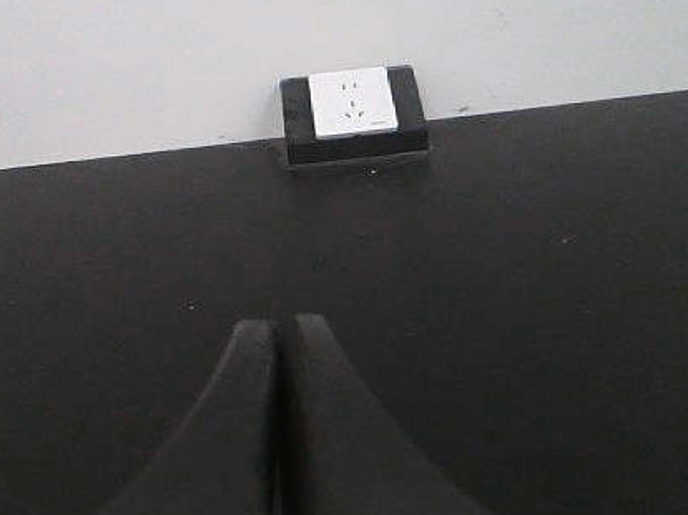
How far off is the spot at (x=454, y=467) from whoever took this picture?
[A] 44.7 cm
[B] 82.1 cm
[A]
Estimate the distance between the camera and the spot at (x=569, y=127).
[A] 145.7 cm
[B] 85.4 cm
[B]
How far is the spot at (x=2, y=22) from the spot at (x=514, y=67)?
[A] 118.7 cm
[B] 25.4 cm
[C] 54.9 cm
[C]
